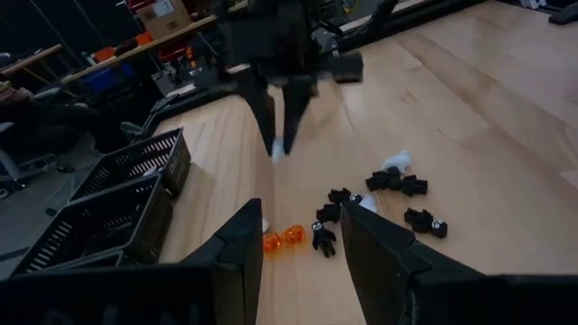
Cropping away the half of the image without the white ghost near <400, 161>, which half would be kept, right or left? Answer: Right.
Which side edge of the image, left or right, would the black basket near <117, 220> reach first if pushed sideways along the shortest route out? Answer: Left.
